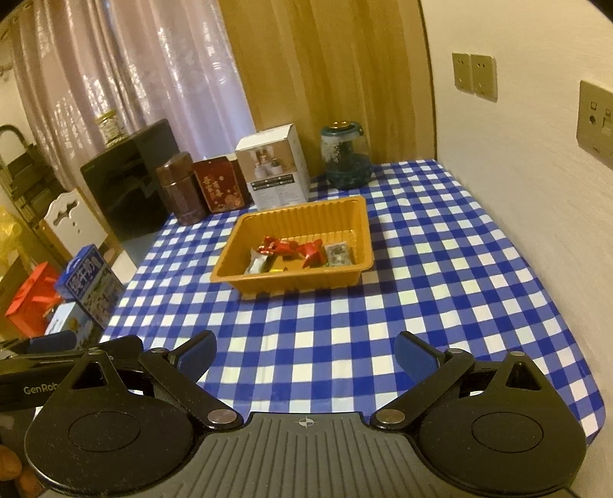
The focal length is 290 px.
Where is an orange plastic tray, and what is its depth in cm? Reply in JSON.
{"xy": [339, 220], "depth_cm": 58.0}
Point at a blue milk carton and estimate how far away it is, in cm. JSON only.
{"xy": [88, 282], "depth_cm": 83.3}
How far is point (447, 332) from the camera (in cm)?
36.1
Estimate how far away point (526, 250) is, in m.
0.41
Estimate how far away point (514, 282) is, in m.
0.38
